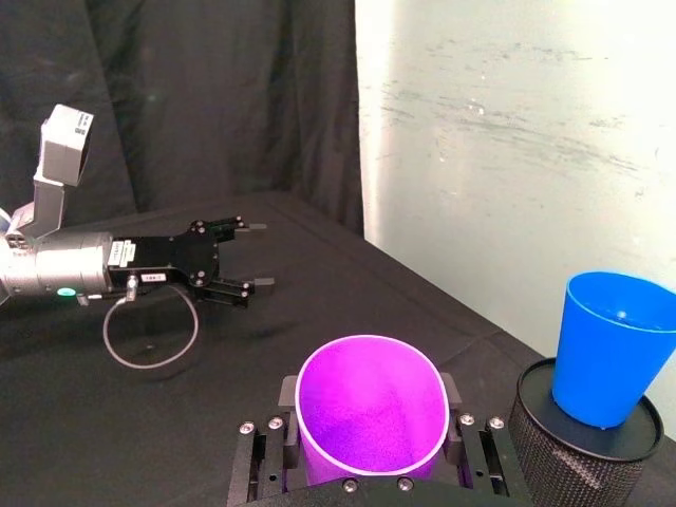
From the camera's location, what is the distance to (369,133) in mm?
1057

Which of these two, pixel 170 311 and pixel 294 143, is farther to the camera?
pixel 294 143

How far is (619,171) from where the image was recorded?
607 millimetres

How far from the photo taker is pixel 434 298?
54.7 cm

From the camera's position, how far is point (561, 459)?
0.25 m

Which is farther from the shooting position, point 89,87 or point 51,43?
point 89,87

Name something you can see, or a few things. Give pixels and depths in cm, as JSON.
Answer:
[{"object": "purple cup", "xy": [370, 406], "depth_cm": 17.1}, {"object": "blue cup", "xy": [612, 350], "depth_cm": 22.2}]

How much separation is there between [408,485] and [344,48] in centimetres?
94.2

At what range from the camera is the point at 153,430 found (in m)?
0.36

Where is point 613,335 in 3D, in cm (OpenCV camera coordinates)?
(14.6, 4.3, 21.8)

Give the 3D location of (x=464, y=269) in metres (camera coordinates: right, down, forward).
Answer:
(0.283, 0.035, 0.929)

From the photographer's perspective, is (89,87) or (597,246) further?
(89,87)

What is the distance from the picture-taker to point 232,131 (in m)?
0.86

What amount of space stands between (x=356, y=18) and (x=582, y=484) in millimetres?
925

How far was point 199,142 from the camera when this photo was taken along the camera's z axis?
2.774ft

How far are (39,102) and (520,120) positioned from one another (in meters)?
0.83

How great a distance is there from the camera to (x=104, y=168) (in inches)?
31.17

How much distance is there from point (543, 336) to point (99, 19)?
3.203ft
